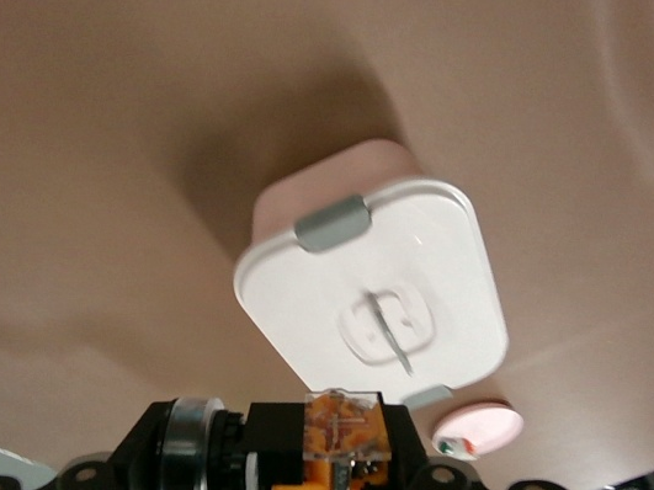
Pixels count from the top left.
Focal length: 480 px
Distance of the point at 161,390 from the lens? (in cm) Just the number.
76.9

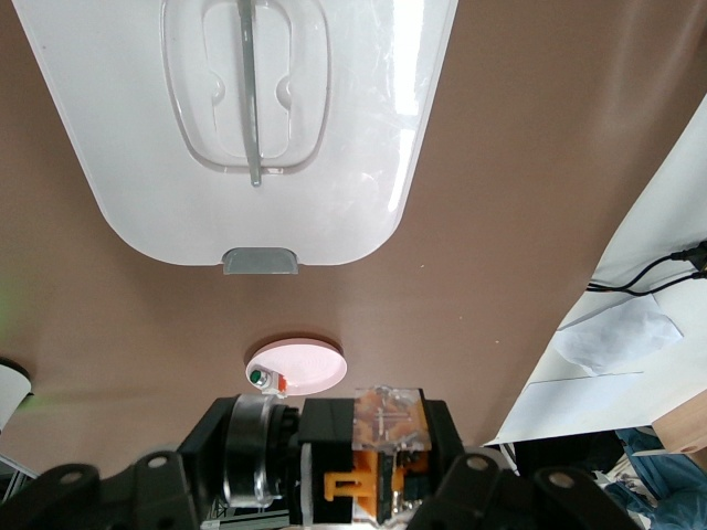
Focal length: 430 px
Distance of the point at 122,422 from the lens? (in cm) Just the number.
90.3

